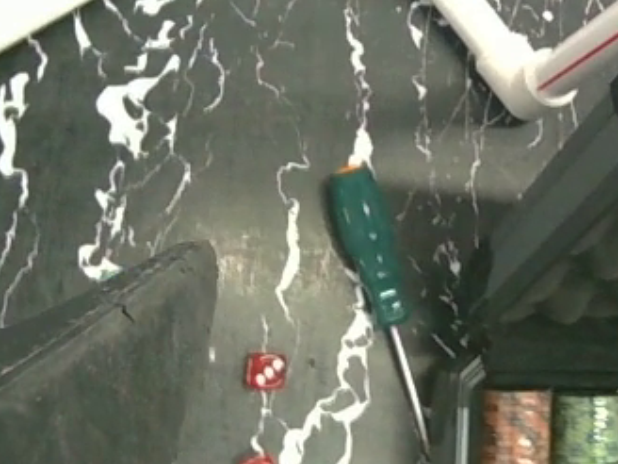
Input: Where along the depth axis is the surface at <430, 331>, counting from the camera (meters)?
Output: 0.456m
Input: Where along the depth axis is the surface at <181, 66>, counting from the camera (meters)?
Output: 0.450m
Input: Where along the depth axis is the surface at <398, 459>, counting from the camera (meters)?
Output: 0.444m
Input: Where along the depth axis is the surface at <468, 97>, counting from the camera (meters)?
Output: 0.476m
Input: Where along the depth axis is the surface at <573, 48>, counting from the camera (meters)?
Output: 0.383m
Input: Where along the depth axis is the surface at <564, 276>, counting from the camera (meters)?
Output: 0.367m
